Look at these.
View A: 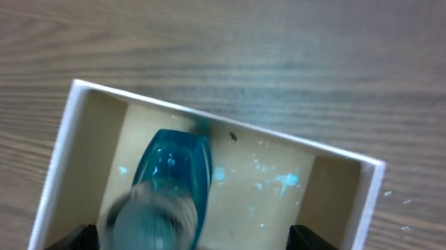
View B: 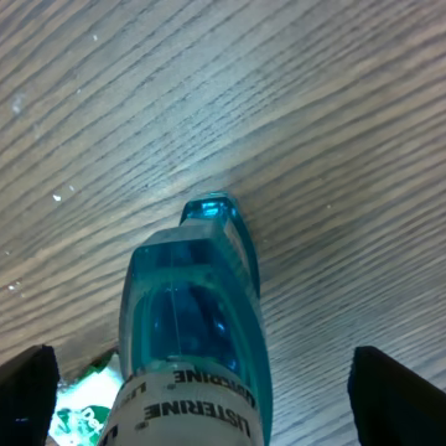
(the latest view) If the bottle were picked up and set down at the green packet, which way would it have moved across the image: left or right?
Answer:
left
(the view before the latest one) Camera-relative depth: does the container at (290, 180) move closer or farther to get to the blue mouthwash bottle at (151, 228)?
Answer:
closer
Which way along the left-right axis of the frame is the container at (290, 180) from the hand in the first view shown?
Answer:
right
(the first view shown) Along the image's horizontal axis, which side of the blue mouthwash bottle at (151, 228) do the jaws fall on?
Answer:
right
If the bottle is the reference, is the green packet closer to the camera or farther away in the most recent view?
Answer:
farther
